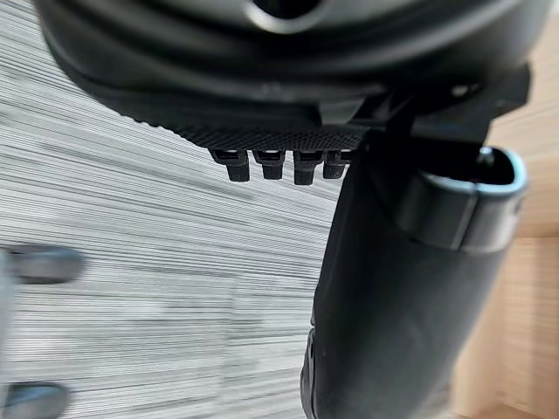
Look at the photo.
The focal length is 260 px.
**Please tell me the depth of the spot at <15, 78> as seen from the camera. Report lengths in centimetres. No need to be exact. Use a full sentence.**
From the viewpoint of this photo, the spot at <15, 78> is 45 centimeters away.

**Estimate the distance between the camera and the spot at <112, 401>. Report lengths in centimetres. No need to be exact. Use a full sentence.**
The camera's distance to the spot at <112, 401> comes out to 50 centimeters.

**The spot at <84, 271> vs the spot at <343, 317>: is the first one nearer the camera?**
nope

